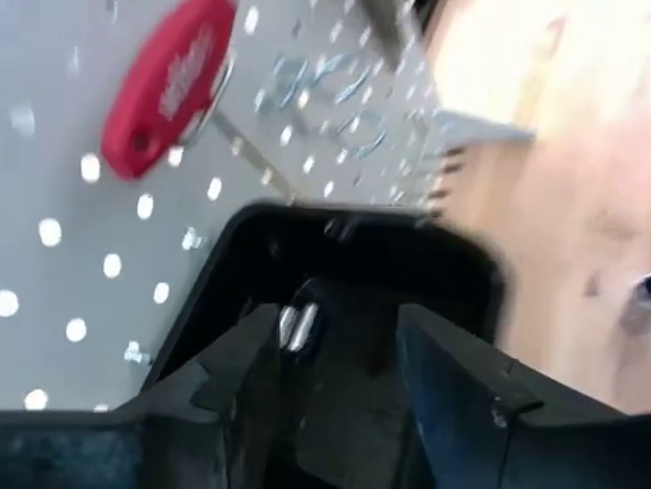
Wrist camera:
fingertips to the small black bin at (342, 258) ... 8.0 cm
